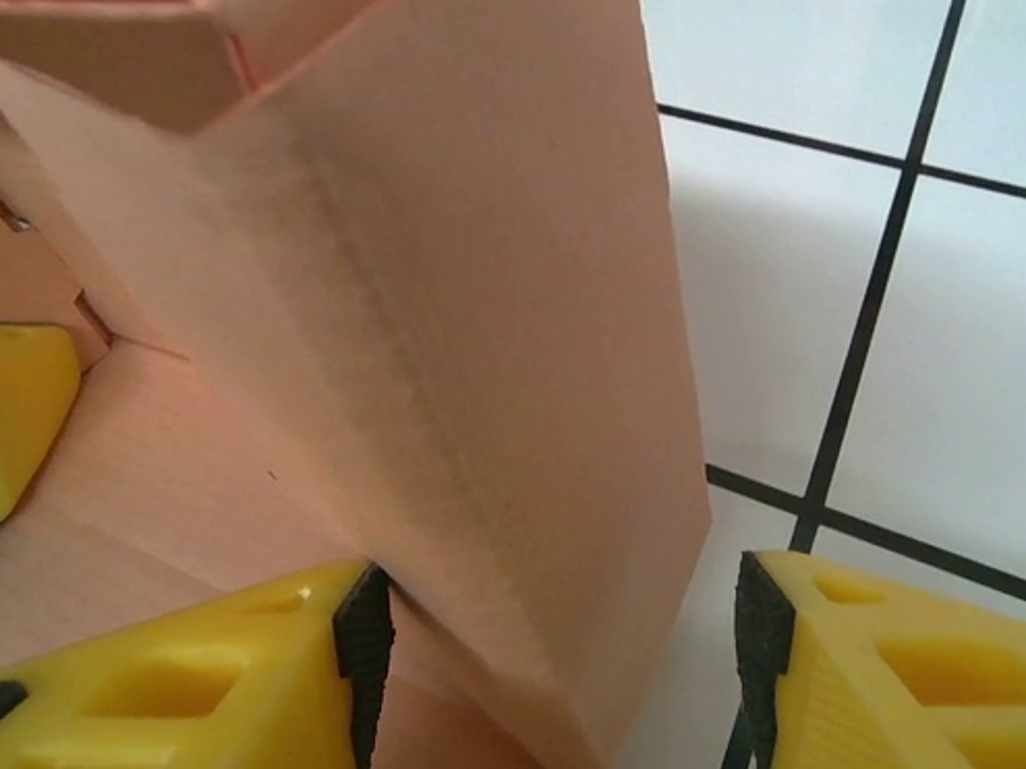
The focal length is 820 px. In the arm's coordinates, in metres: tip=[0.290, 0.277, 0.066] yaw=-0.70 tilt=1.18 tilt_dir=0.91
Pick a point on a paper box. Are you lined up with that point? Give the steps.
Paper box: pixel (289, 123)
Going straight down, the gripper lands at: (562, 599)
Error right in the picture ≈ -0.010 m
Error up in the picture ≈ 0.004 m
Picture right, in the arm's axes = (cos(yaw), sin(yaw)) = (cos(-0.70), sin(-0.70)) = (0.765, -0.644)
Picture up, in the arm's axes = (-sin(yaw), cos(yaw)) = (0.644, 0.765)
Move = error right * picture right + error up * picture up = -0.010 * (0.765, -0.644) + 0.004 * (0.644, 0.765) = (-0.005, 0.010) m
New position = tip + move = (0.290, 0.277) + (-0.005, 0.010) = (0.285, 0.287) m
Length of the move = sqrt((-0.005)^2 + 0.010^2) = 0.011 m
Lined up (within 0.02 m)? 0.011 < 0.02, so yes
